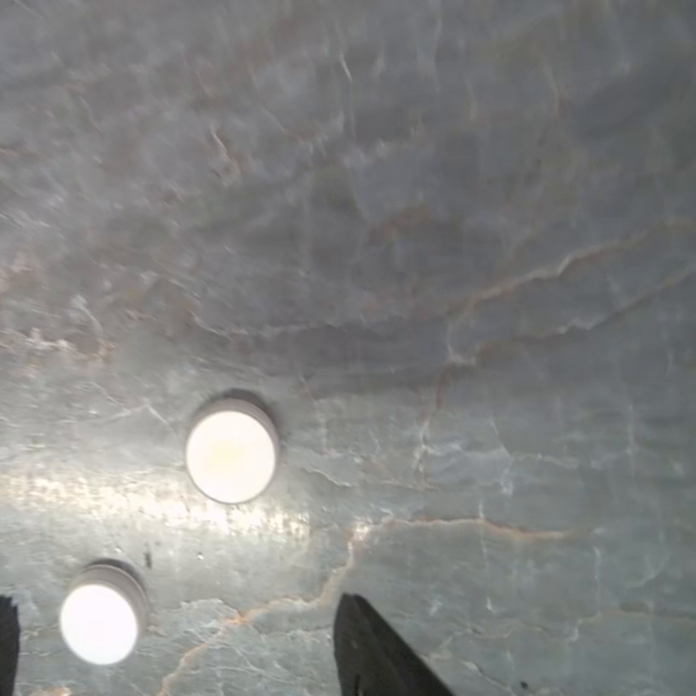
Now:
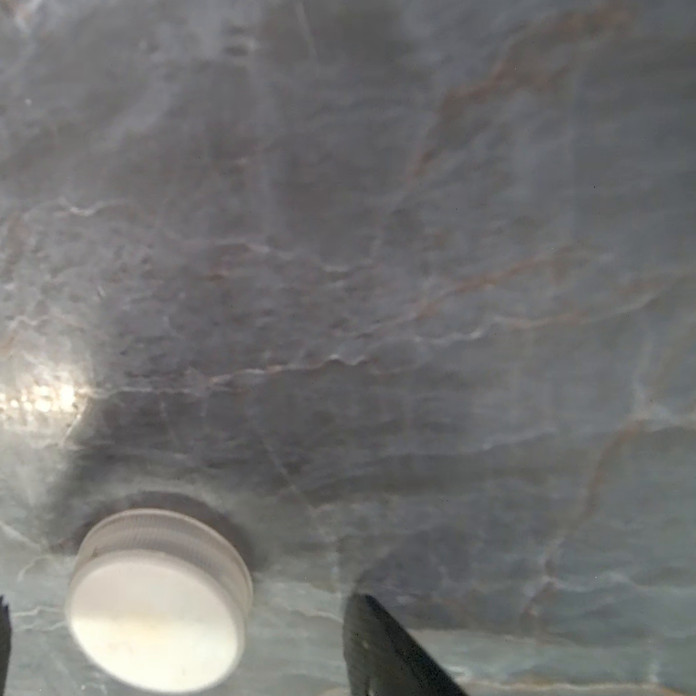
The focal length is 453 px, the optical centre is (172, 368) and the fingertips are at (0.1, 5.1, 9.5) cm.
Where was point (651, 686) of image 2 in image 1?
[481, 520]
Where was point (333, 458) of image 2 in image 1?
[326, 373]
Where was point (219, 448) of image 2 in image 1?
[274, 365]
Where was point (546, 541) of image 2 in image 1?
[422, 424]
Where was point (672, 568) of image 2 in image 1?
[477, 441]
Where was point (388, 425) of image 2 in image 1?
[350, 357]
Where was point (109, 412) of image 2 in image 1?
[224, 343]
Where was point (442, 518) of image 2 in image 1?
[374, 409]
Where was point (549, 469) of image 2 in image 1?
[419, 383]
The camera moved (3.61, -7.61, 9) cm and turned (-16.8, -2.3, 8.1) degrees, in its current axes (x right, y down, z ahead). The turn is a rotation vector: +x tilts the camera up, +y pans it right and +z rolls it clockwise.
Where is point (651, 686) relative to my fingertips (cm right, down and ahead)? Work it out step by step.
In image 1: (481, 520)
Lens distortion: small
With the camera's turn undone = (481, 520) rotated by (16.8, 2.3, -8.1) degrees = (504, 340)
Shift in y = 340 - 686 = -346 px
Pixels from centre = 340 - 368 = -28 px
Depth = (focal length * move down - pixels from centre * move ahead) / shift = (453 * (-7.61) - (-28) * 9) / (-346) = (-3447.33 - (-252)) / (-346) = -3195.33 / (-346) = 9.2 cm
Right of the camera: about 9.7 cm
Down from the camera: about 6.1 cm
From the fingertips = (right, down, depth) - fingertips = (9.7, 6.1, 9.2) - (0.1, 5.1, 9.5) = (9.6, 1.0, -0.3) cm
Is that point where the fingertips would close? no
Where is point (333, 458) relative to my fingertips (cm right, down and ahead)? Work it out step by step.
In image 1: (326, 373)
Lens distortion: small
With the camera's turn undone = (326, 373) rotated by (16.8, 2.3, -8.1) degrees = (344, 211)
Shift in y = 211 - 458 = -247 px
Pixels from centre = 211 - 368 = -157 px
Depth = (focal length * move down - pixels from centre * move ahead) / shift = (453 * (-7.61) - (-157) * 9) / (-247) = (-3447.33 - (-1413)) / (-247) = -2034.33 / (-247) = 8.2 cm
Right of the camera = (x - centre x) * depth / focal length = (333 - 172) * 8.2 / 453 = 2.9 cm
Down from the camera = (y - centre y) * depth / focal length = (458 - 368) * 8.2 / 453 = 1.6 cm
From the fingertips = (right, down, depth) - fingertips = (2.9, 1.6, 8.2) - (0.1, 5.1, 9.5) = (2.8, -3.5, -1.3) cm
Is that point where the fingertips would close? no
